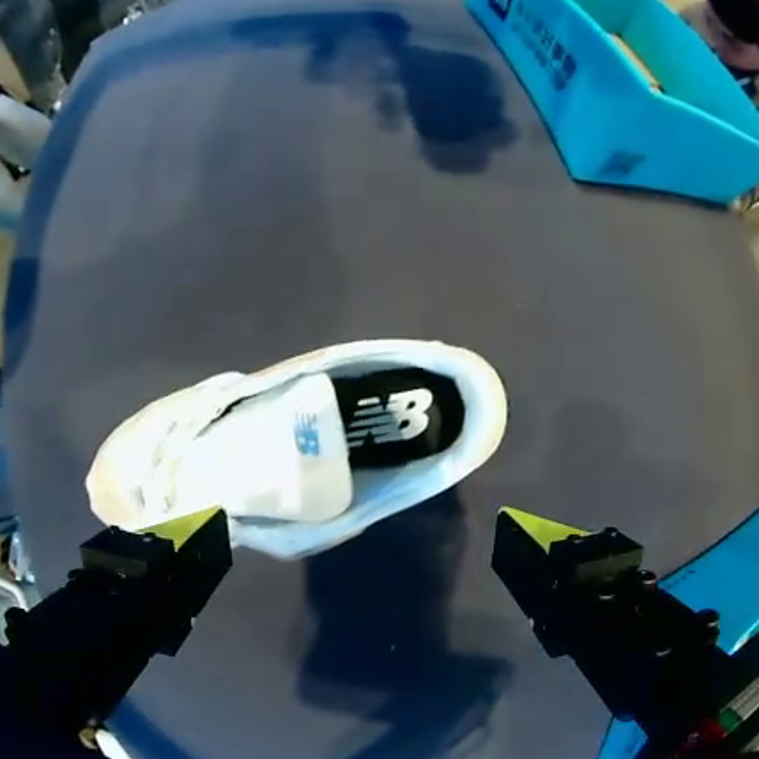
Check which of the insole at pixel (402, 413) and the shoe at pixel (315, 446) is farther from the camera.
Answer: The more distant is the insole.
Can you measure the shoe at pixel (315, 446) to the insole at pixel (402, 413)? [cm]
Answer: My estimate is 7.2 centimeters.
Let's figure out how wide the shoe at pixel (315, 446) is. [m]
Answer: Looks like 0.092 meters.
